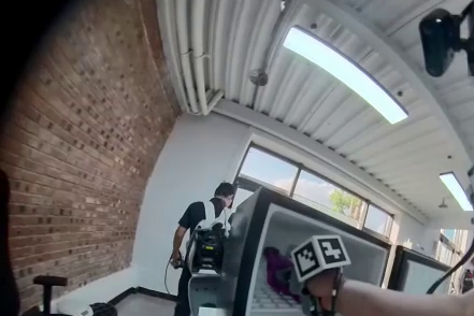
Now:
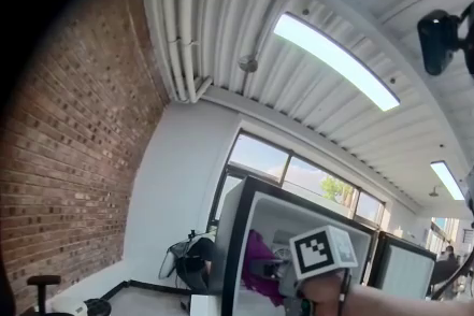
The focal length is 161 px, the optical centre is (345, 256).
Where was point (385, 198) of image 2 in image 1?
[393, 210]
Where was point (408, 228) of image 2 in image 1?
[418, 240]
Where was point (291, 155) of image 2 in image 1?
[301, 168]
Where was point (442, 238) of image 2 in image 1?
[451, 249]
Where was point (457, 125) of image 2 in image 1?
[464, 135]
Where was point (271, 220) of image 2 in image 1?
[285, 233]
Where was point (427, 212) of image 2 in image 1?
[435, 223]
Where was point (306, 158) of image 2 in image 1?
[315, 171]
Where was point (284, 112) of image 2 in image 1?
[293, 126]
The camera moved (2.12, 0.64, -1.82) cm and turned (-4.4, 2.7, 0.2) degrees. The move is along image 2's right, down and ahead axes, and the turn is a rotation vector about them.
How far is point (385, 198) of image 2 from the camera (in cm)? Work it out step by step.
In image 1: (393, 210)
Lens distortion: small
Corrected for the turn = (393, 210) rotated by (4.4, -2.7, -0.2) degrees = (386, 197)
Shift in x = 386 - 385 = 1 px, too small to triangulate
Depth by eye ≈ 368.5 cm
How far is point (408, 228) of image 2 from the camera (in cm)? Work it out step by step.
In image 1: (418, 240)
Lens distortion: small
Corrected for the turn = (418, 240) rotated by (4.4, -2.7, -0.2) degrees = (410, 228)
Shift in x = 410 - 408 = 2 px, too small to triangulate
Depth by eye ≈ 407.1 cm
